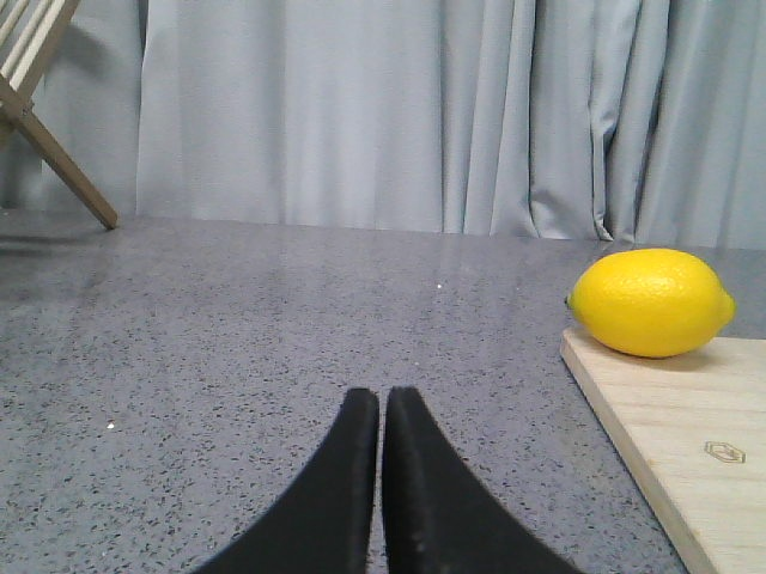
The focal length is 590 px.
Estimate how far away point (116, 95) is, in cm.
68.1
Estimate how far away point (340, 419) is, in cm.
9.8
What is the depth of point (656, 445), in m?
0.279
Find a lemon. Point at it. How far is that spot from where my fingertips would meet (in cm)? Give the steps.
Where the fingertips would meet: pixel (381, 430), depth ~ 11.6 cm
Lemon: pixel (649, 303), depth ~ 34.0 cm
Forward = object depth - fingertip depth = 34.0 - 11.6 = 22.4 cm
Right of the fingertips ~ 15.2 cm
Down from the fingertips ~ -1.0 cm
Distance = sqrt(forward**2 + right**2 + down**2) = sqrt(22.4**2 + 15.2**2 + (-1.0)**2) = 27.1 cm
